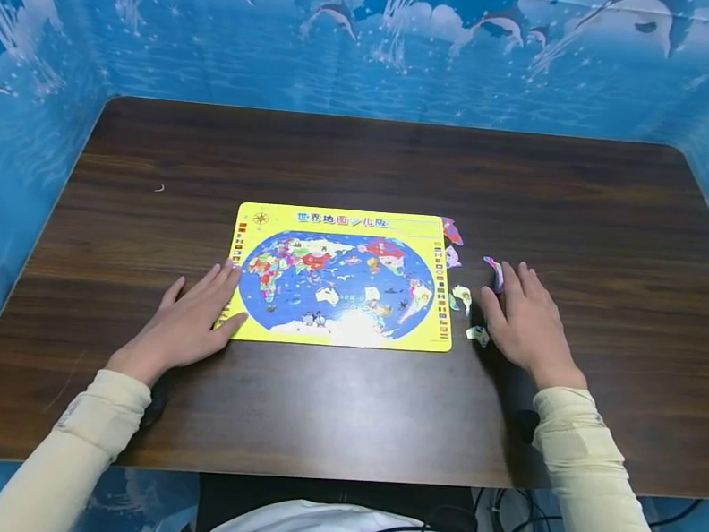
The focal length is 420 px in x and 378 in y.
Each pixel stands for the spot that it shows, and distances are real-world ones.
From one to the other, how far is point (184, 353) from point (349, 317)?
20.1cm

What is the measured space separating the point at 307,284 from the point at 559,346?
306mm

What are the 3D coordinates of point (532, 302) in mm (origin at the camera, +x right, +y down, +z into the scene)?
(204, 46, 494)

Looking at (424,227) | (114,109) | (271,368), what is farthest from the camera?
(114,109)

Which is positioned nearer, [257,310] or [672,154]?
[257,310]

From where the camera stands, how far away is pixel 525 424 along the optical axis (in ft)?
1.669

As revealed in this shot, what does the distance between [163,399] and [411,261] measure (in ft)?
1.172

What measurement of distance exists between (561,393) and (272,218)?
423 millimetres

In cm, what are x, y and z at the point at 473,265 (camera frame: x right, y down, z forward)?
(16.7, -0.2, 60.3)

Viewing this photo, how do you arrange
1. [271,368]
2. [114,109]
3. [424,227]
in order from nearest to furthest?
1. [271,368]
2. [424,227]
3. [114,109]

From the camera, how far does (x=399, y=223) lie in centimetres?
61.5

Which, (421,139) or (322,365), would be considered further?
(421,139)

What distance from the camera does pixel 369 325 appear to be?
1.759ft

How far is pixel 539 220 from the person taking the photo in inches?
26.17

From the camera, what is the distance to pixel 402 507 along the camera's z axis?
22.08 inches

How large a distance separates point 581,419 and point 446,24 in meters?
0.555

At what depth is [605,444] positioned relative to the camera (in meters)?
0.395

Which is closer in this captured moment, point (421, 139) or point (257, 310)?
point (257, 310)

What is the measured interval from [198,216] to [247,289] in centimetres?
14.8

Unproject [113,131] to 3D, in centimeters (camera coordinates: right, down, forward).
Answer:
(-39.2, -24.4, 66.7)

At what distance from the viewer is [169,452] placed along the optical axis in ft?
1.476

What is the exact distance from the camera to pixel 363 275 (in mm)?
573

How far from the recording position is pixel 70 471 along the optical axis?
0.330 meters
